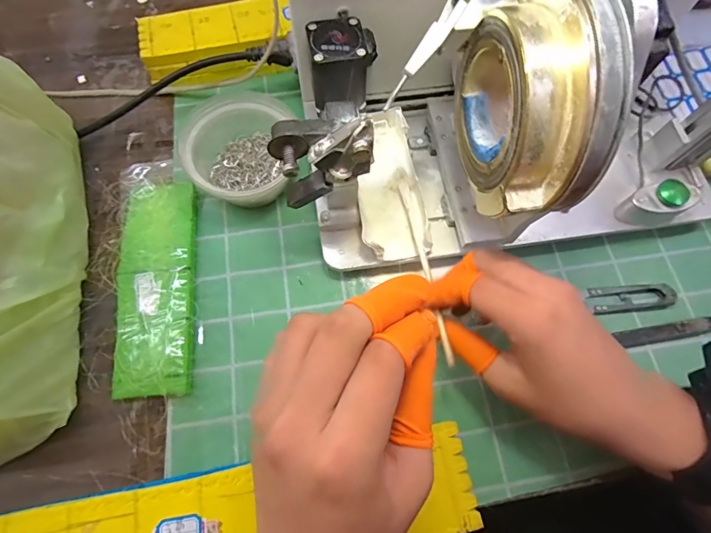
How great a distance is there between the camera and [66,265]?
310mm

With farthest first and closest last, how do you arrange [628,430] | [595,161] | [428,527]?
[428,527], [628,430], [595,161]

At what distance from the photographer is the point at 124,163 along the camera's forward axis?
37.9cm

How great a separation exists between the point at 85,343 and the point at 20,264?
78 millimetres

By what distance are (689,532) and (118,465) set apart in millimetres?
410

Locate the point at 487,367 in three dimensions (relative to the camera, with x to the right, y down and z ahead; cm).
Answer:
(8.6, 6.6, 26.1)

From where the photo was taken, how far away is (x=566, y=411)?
232 mm

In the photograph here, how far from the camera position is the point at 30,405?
0.26 metres

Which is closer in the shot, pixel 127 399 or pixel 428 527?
pixel 428 527

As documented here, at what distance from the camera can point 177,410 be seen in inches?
11.96

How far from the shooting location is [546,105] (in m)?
0.18

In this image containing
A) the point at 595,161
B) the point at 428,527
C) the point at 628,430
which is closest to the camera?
the point at 595,161

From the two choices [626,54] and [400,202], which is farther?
[400,202]

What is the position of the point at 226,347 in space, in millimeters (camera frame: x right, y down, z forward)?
(-103, 64, 318)

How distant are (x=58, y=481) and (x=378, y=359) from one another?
0.907 ft

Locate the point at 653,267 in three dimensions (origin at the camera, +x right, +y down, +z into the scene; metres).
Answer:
(0.263, 0.001, 0.351)

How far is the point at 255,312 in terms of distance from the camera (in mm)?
330

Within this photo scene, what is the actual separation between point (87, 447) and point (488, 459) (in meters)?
0.30

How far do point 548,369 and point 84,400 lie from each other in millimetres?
327

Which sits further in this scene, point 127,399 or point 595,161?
point 127,399

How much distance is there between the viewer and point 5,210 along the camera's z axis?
27.1 centimetres

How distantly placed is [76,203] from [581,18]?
365 millimetres

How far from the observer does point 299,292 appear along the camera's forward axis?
34.0 cm
